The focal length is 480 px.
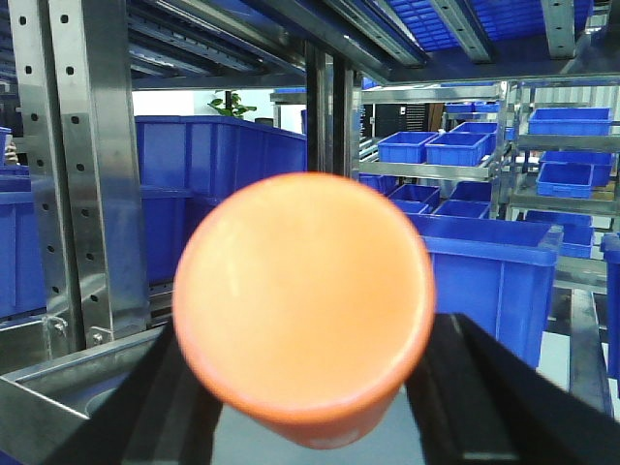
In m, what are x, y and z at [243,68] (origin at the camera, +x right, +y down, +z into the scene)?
(-0.143, -0.324, 1.043)

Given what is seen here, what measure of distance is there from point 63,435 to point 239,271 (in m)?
0.400

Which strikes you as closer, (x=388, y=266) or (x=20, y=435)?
(x=388, y=266)

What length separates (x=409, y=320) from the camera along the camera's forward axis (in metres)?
0.077

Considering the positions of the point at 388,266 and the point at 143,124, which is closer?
the point at 388,266

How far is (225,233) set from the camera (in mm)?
85

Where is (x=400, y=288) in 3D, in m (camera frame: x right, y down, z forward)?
(0.015, 0.012, 0.080)

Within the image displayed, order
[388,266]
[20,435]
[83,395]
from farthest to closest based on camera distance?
[83,395]
[20,435]
[388,266]

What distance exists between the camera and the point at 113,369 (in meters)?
0.528

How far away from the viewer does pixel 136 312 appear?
1.887 ft

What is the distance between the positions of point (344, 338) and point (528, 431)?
0.101ft

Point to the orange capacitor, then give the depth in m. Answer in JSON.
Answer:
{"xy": [303, 305], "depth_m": 0.079}

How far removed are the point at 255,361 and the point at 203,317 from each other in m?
0.012

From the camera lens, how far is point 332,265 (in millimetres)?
82

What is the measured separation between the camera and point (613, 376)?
57.5 cm

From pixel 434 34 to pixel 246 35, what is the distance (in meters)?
0.353

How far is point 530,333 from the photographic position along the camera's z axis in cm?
49.3

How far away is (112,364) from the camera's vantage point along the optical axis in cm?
52.9
